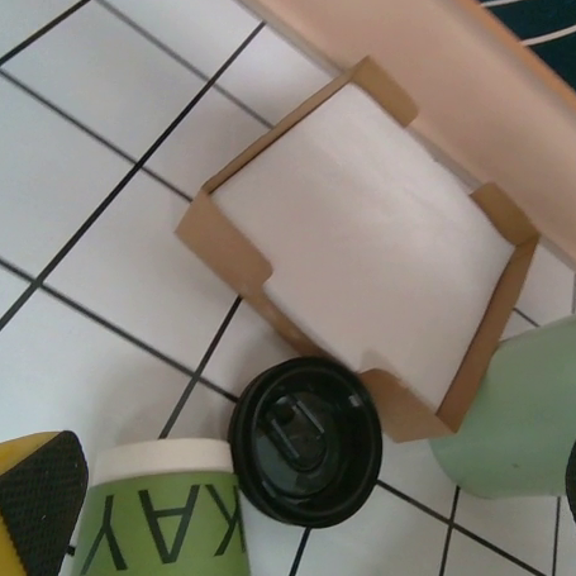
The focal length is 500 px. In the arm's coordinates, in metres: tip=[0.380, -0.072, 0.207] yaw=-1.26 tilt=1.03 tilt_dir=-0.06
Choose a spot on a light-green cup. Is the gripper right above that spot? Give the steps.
Light-green cup: at (163, 512)
Going straight down, the gripper lands at: (151, 492)
Gap right in the image ≈ 0.005 m
Gap up in the image ≈ -0.007 m
Image right, in the arm's axes = (cos(yaw), sin(yaw)) = (cos(-1.26), sin(-1.26)) = (0.306, -0.952)
Image up, in the arm's axes = (-sin(yaw), cos(yaw)) = (0.952, 0.306)
Move = gap right × image right + gap up × image up = 0.005 × (0.306, -0.952) + (-0.007) × (0.952, 0.306) = (-0.005, -0.007) m
Target = tip + move = (0.380, -0.072) + (-0.005, -0.007) = (0.375, -0.079) m
Distance to move = √((-0.005)² + (-0.007)²) = 0.009 m
Lined up (within 0.02 m)? 0.009 < 0.02, so yes
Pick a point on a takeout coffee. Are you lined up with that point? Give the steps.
Takeout coffee: at (306, 442)
Going straight down, the gripper lands at: (151, 492)
Gap right in the image ≈ 0.094 m
Gap up in the image ≈ 0.032 m
Image right, in the arm's axes = (cos(yaw), sin(yaw)) = (cos(-1.26), sin(-1.26)) = (0.306, -0.952)
Image up, in the arm's axes = (-sin(yaw), cos(yaw)) = (0.952, 0.306)
Move = gap right × image right + gap up × image up = 0.094 × (0.306, -0.952) + 0.032 × (0.952, 0.306) = (0.059, -0.080) m
Target = tip + move = (0.380, -0.072) + (0.059, -0.080) = (0.439, -0.152) m
Distance to move = √(0.059² + (-0.080)²) = 0.099 m
Lined up (within 0.02 m)? 0.099 ≥ 0.02, so no
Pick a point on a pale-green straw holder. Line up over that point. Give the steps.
Pale-green straw holder: at (550, 399)
Going straight down, the gripper lands at: (151, 492)
Gap right in the image ≈ 0.197 m
Gap up in the image ≈ 0.051 m
Image right, in the arm's axes = (cos(yaw), sin(yaw)) = (cos(-1.26), sin(-1.26)) = (0.306, -0.952)
Image up, in the arm's axes = (-sin(yaw), cos(yaw)) = (0.952, 0.306)
Move = gap right × image right + gap up × image up = 0.197 × (0.306, -0.952) + 0.051 × (0.952, 0.306) = (0.109, -0.172) m
Target = tip + move = (0.380, -0.072) + (0.109, -0.172) = (0.489, -0.244) m
Distance to move = √(0.109² + (-0.172)²) = 0.204 m
Lined up before moving (within 0.02 m)? 0.204 ≥ 0.02, so no
